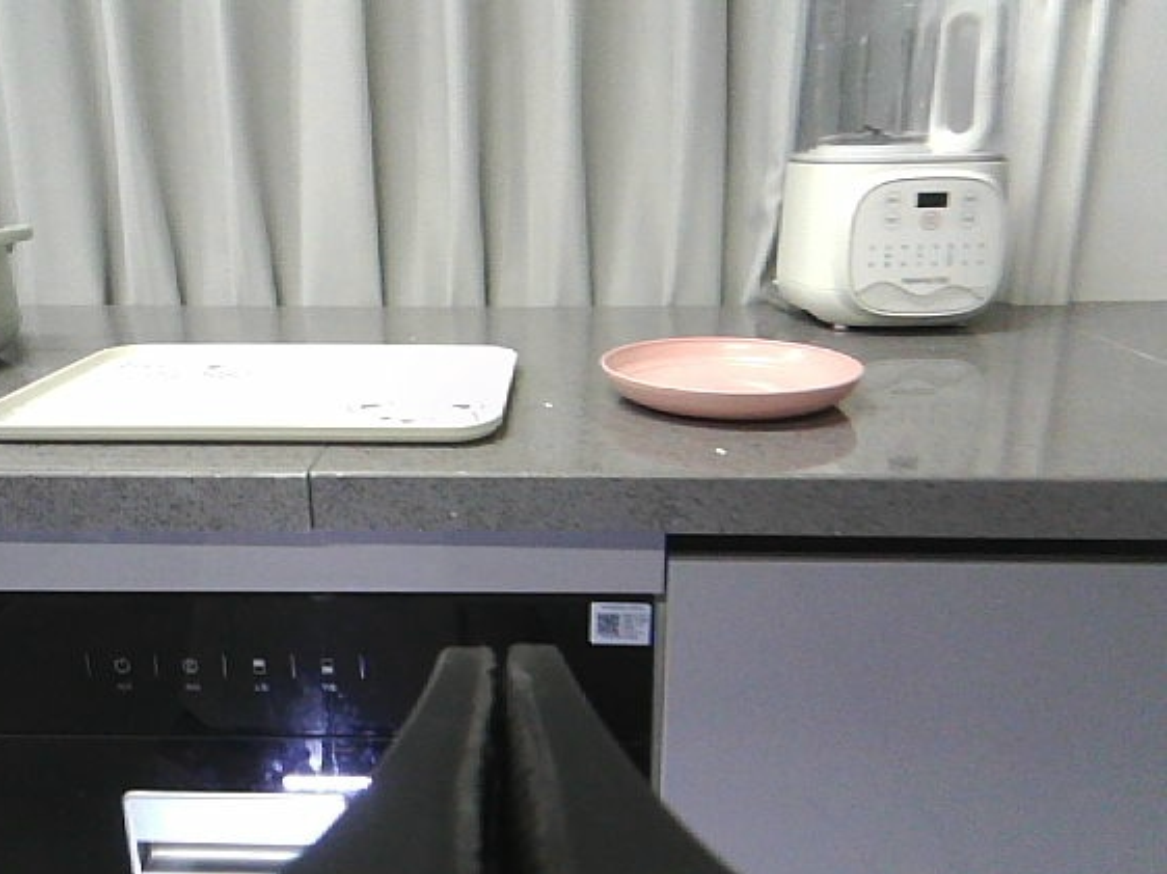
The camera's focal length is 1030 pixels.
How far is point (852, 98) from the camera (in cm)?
109.6
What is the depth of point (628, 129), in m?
1.191
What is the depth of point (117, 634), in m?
0.705
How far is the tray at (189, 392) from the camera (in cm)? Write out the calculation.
Actual span ≈ 37.8 cm
Endpoints: (15, 392), (507, 392)
Span in the image = 507 - 15 = 492 px
Distance = focal length · actual span / span in the image = 1030 · 37.8 / 492 = 79.1 cm
